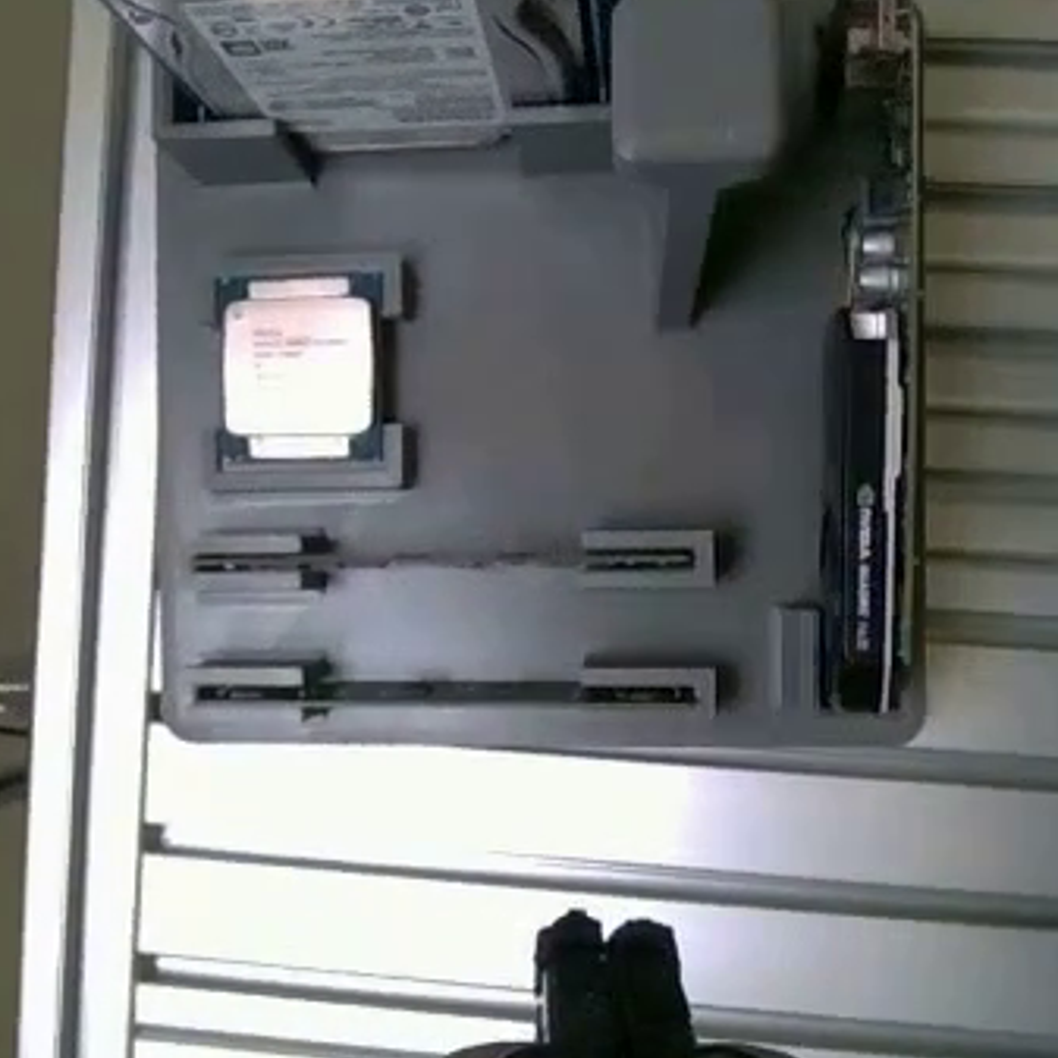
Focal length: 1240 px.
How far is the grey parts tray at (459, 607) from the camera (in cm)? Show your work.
Actual size ≈ 16.6 cm
Opposite edges: (541, 114), (541, 745)
Size in pixels = 745 - 114 = 631 px
Distance = focal length · actual size / size in pixels = 1240 · 16.6 / 631 = 32.6 cm
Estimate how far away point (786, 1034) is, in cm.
34.9
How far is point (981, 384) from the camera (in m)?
0.340
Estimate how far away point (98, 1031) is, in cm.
37.1
